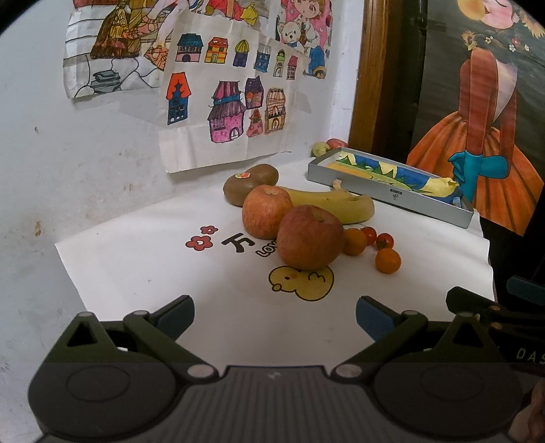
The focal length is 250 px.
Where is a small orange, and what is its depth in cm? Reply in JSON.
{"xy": [354, 239], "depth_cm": 28.8}
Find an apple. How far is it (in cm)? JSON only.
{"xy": [311, 234], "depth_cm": 23.8}
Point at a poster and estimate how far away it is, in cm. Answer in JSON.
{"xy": [230, 87], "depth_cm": 37.4}
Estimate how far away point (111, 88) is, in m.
0.226
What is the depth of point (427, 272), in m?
0.278
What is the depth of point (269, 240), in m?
0.304
